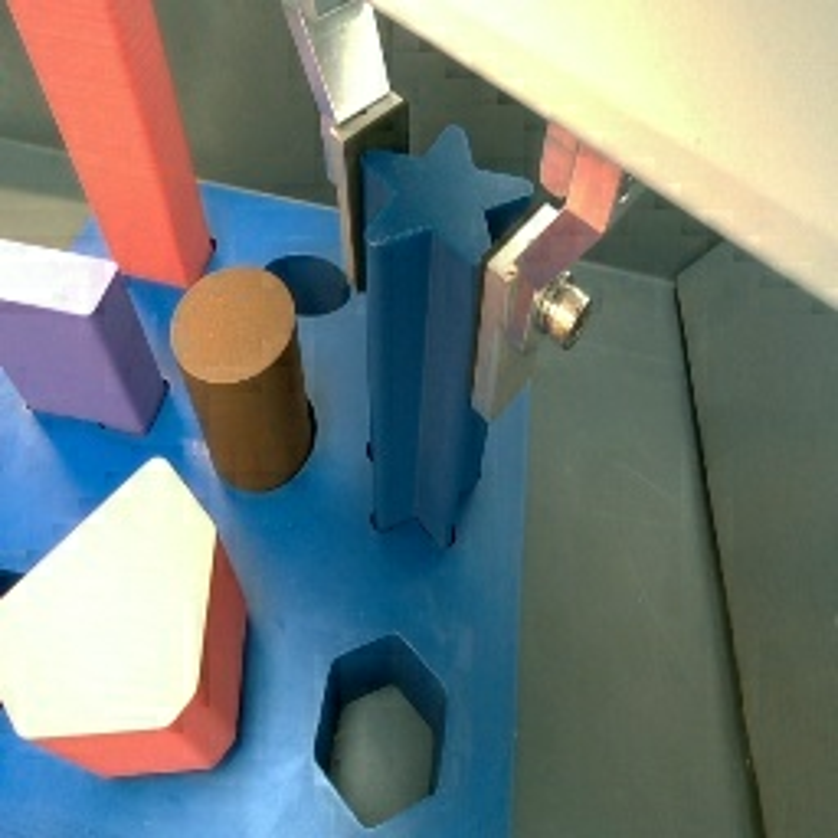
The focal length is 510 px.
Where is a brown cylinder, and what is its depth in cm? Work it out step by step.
Location: (234, 332)
Edge pixels: (188, 388), (298, 371)
Size in the image = √((298 − 188)² + (388 − 371)²) = 111 px
True size ≈ 3.5 cm
Distance = focal length × true size ÷ size in the image = 510 × 3.5 ÷ 111 = 16.1 cm
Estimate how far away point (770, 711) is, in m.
0.21
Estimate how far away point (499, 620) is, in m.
0.18
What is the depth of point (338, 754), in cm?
20.3
